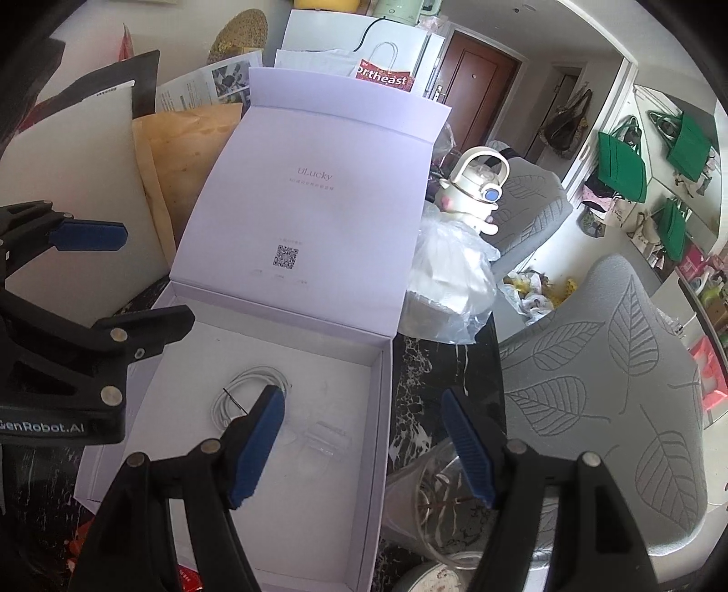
### The point at (583, 277) and the point at (441, 246): which of them is farther from the lens? Reply in plain English.
The point at (583, 277) sits farther back.

### The point at (188, 145) and the point at (586, 393): which of them is farther from the lens? Reply in plain English.
The point at (586, 393) sits farther back.

### The point at (216, 273) and the point at (533, 371): which of them is farther from the lens? Reply in plain English.
The point at (533, 371) sits farther back.

### Tell me the distance from the viewpoint to the point at (404, 177). Reply in plain English.
It's 260mm away.

### What is the Euclidean distance between the point at (404, 177) and the point at (441, 246)? Reply in plain English.
I get 81mm.

### Can you estimate how far the point at (583, 277) is from the point at (586, 393)? Reply in plain English.
Roughly 2074mm.

